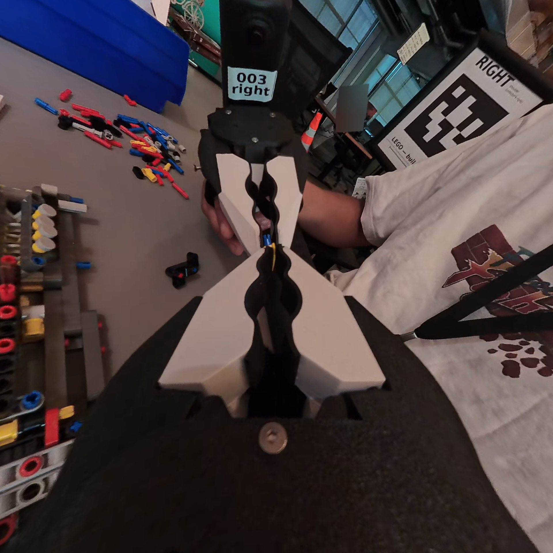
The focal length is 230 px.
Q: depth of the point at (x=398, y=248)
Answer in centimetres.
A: Somewhere near 32.2 cm.
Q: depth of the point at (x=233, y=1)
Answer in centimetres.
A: Somewhere near 13.7 cm.
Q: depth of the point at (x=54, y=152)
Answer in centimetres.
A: Somewhere near 20.7 cm.
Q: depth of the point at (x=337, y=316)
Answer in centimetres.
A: Somewhere near 8.7 cm.
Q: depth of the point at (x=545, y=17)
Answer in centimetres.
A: Somewhere near 291.2 cm.
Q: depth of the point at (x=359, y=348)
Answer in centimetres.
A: Somewhere near 7.5 cm.
